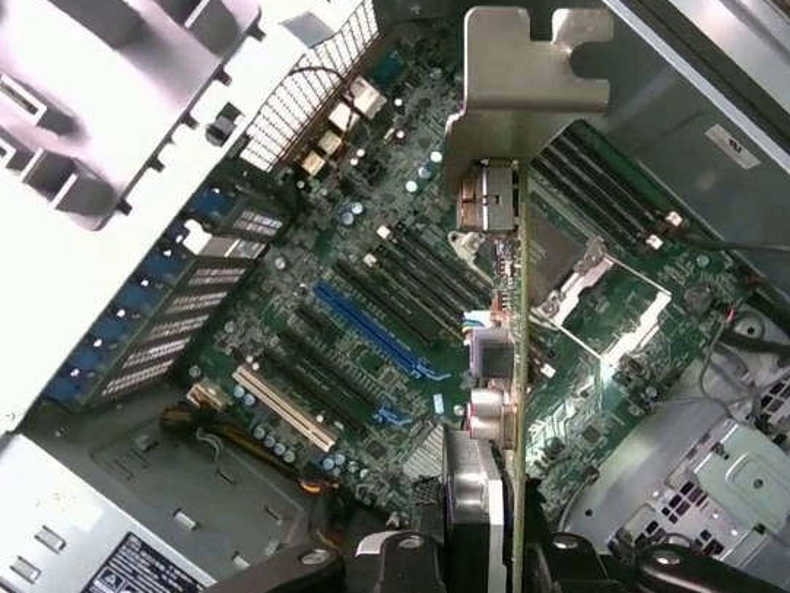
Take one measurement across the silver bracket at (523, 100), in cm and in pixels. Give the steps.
Actual size: about 2.3 cm
Edges: (464, 100), (606, 102)
Size in the image = sqrt((606 - 464)^2 + (102 - 100)^2) = 142 px
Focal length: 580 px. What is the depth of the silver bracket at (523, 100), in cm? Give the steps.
Depth = focal length * actual size / size in the image = 580 * 2.3 / 142 = 9.4 cm
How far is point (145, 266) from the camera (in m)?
0.28
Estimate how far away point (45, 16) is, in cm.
40.2
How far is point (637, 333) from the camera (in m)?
0.36
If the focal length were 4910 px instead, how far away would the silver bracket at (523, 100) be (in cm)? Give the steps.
Depth = focal length * actual size / size in the image = 4910 * 2.3 / 142 = 79.5 cm
